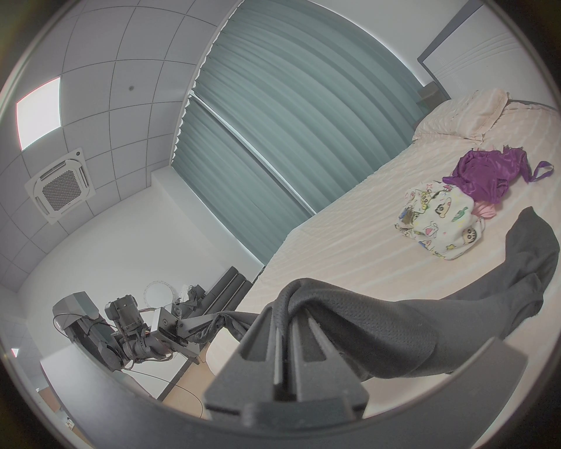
Operator: Could you estimate how far the surface at 202,336 is from the camera? (Unit: feet)
Robot: About 0.6 ft.
Operator: If I drew a straight line from the surface at 345,122 to the surface at 238,247, how long would it be? (Unit: feet)
Robot: About 8.3 ft.
Operator: Ranking the surface at 345,122 and the surface at 238,247 by distance from the camera, which comes out farther?
Robot: The surface at 238,247.
Operator: I want to know how far the surface at 206,269 is from the camera. (Unit: feet)
Robot: About 8.0 ft.
Operator: Let me know the depth of the surface at 358,97. (Unit: feet)
Robot: About 3.4 ft.
Operator: Estimate the distance between the camera and the surface at 228,232. (Unit: feet)
Robot: About 9.1 ft.
Operator: Guess how far the surface at 272,140 is from the lens. (Unit: feet)
Robot: About 5.3 ft.
Operator: The surface at 206,269 is how far from the surface at 202,336? (Unit: feet)
Robot: About 8.5 ft.
